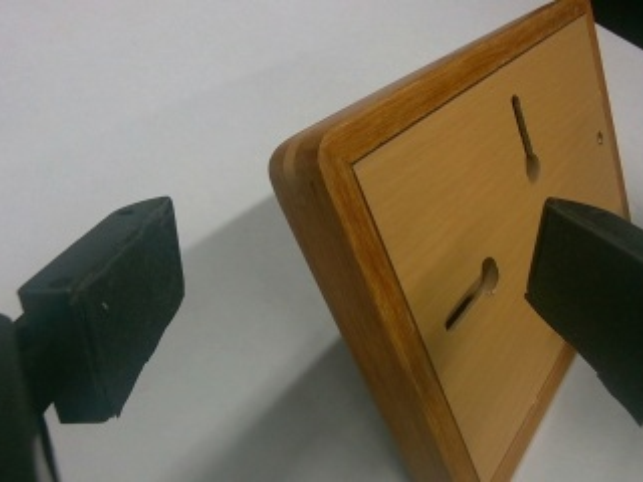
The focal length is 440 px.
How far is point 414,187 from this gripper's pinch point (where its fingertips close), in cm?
1.9

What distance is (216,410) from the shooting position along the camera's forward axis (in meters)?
0.141

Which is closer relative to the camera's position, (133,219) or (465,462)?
(133,219)

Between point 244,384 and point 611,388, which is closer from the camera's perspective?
point 611,388

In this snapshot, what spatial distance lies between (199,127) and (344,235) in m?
0.144

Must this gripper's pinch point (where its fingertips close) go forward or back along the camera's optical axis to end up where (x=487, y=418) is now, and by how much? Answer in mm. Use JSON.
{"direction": "forward", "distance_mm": 20}

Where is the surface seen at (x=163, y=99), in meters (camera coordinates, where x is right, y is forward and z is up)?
(-0.078, 0.217, 0.071)

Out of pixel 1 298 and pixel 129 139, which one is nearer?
pixel 1 298

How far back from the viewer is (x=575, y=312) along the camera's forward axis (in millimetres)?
85

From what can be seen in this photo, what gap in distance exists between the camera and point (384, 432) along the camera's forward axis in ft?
0.490

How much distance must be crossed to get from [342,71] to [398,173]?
0.612ft

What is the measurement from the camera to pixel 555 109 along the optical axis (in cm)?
15.7

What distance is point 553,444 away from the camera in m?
0.161

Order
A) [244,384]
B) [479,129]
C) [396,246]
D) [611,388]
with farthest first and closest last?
[244,384], [479,129], [396,246], [611,388]

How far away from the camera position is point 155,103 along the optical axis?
214 millimetres

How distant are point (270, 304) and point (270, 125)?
0.334ft

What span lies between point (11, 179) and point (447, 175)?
165mm

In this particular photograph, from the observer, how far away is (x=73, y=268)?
2.75 inches

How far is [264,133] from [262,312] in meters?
0.099

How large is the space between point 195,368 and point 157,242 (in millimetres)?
73

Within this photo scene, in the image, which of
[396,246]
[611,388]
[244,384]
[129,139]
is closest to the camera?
[611,388]

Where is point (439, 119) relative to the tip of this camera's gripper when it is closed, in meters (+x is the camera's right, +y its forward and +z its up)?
(0.025, 0.006, 0.027)

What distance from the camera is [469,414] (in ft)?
0.398

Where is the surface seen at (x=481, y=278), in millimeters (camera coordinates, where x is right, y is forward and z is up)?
(47, 127, -11)

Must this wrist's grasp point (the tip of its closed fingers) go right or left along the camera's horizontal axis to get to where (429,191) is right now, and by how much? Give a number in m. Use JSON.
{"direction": "right", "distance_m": 0.021}

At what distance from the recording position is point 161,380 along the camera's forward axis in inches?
5.59

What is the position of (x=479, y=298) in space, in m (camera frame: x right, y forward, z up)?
(0.046, 0.126, -0.017)
